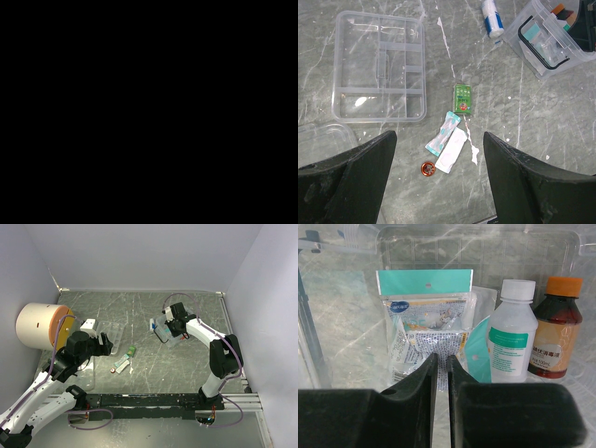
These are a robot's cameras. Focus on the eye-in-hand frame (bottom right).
What's the depth to the teal header card near <478, 355>? Tell me briefly.
Depth: 15.5 centimetres.
how wide is the orange cap near <564, 286>, more than 3 centimetres? Return a boolean.
False
